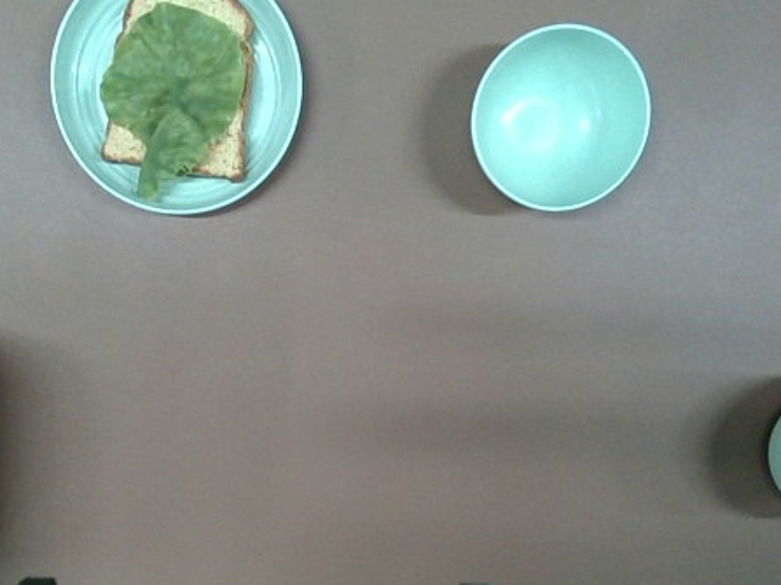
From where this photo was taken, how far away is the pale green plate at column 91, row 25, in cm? 53.4 cm.
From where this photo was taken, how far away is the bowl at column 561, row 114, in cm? 54.8 cm.
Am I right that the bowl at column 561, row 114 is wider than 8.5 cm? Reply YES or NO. YES.
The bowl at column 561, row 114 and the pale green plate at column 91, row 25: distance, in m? 0.385 m.
